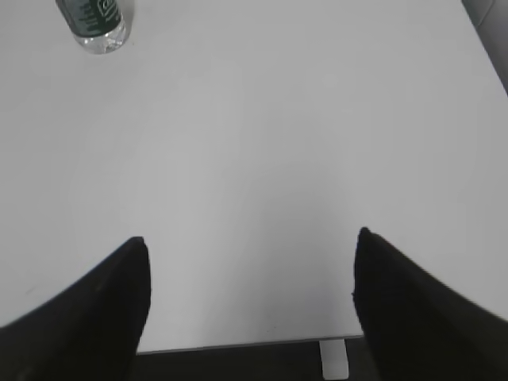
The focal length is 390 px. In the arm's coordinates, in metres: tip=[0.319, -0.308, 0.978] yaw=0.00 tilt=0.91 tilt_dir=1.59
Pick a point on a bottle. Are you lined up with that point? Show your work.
Bottle: at (96, 21)
Where the gripper would land if it went straight down: (256, 333)
Error right in the picture ≈ -0.167 m
Error up in the picture ≈ 0.316 m
Picture right, in the arm's axes = (cos(yaw), sin(yaw)) = (cos(0.00), sin(0.00)) = (1.000, 0.000)
Picture up, in the arm's axes = (-sin(yaw), cos(yaw)) = (0.000, 1.000)
Move = error right · picture right + error up · picture up = -0.167 · (1.000, 0.000) + 0.316 · (0.000, 1.000) = (-0.167, 0.316) m
Target = tip + move = (0.319, -0.308) + (-0.167, 0.316) = (0.152, 0.008) m
Length of the move = √((-0.167)² + 0.316²) = 0.357 m
Lined up (within 0.02 m)? 0.357 ≥ 0.02, so no
